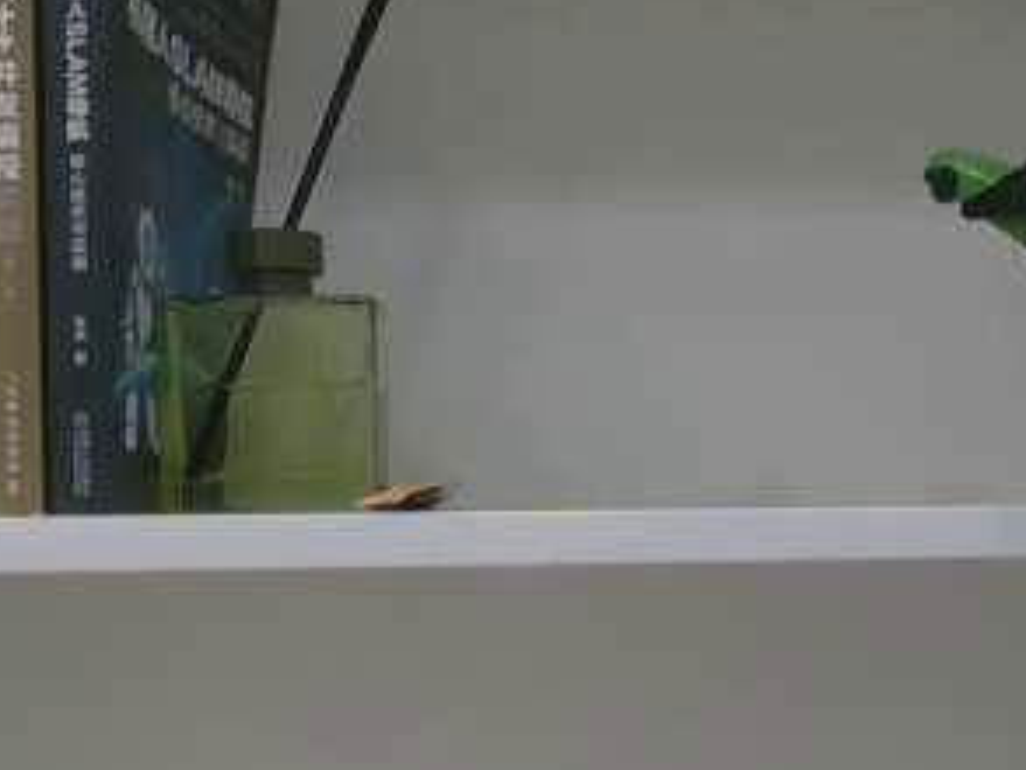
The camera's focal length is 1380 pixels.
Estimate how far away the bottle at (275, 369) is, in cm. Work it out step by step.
Real span ≈ 8.4 cm
Opposite edges: (169, 369), (376, 369)
Apparent span = 376 − 169 = 207 px
Distance from the camera = focal length × real span / apparent span = 1380 × 8.4 / 207 = 56.0 cm
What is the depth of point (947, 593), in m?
0.726
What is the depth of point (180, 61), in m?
0.575
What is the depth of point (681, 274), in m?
0.705
